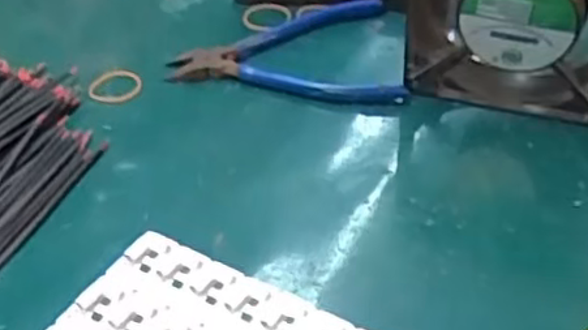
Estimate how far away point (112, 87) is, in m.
0.514
